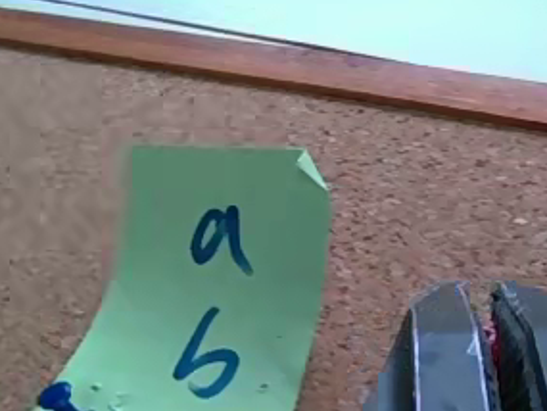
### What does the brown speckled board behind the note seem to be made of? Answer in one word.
Cork

### Need the closer of the green note at <183, 327> and the spot at pixel <465, 354> to the camera.
The spot at pixel <465, 354> is nearer.

### What's the distance between the spot at pixel <96, 289> and the green note at <183, 327>?
About 2.9cm apart.

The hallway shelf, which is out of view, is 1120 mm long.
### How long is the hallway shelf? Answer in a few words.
1120 mm

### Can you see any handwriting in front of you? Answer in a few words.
Yes, on the note

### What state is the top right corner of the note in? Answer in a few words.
Folded over

### Checking: how far is the spot at pixel <348, 168> from my camera right now?
Maybe 19.1cm.

